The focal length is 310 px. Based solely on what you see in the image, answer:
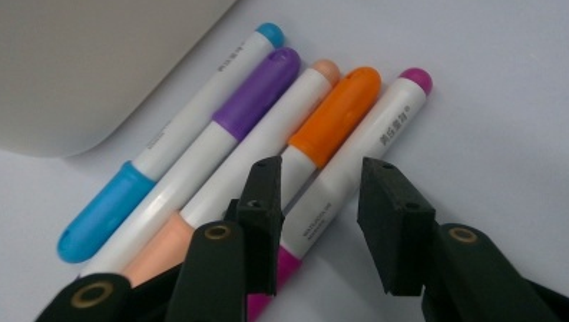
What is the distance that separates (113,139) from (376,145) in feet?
0.412

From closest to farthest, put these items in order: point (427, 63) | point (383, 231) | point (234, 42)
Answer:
point (383, 231) → point (427, 63) → point (234, 42)

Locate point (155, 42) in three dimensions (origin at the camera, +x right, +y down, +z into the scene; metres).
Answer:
(-0.055, -0.051, 0.133)

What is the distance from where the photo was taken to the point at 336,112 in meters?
0.125

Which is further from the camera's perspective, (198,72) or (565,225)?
(198,72)

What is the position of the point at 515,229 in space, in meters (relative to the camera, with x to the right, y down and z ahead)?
(0.086, 0.026, 0.113)

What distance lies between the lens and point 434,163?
4.93 inches

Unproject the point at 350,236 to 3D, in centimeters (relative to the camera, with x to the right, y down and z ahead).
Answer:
(2.6, 3.0, 12.3)

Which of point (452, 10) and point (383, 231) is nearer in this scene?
point (383, 231)

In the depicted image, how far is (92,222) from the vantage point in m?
0.129

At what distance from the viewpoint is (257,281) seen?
7.4 centimetres

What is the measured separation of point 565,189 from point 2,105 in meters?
0.203

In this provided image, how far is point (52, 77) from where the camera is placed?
0.360ft

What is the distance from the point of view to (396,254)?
0.071m

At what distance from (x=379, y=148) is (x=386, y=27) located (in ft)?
0.217

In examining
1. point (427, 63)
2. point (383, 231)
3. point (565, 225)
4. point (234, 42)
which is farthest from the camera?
point (234, 42)

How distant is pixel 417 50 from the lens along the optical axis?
0.462 feet

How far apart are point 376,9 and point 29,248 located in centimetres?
20.1

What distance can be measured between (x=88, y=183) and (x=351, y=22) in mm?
150

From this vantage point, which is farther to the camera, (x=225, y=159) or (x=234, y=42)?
(x=234, y=42)

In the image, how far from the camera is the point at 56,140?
0.132 m

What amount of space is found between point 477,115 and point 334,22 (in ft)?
0.259

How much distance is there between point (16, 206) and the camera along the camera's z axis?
15.5 cm
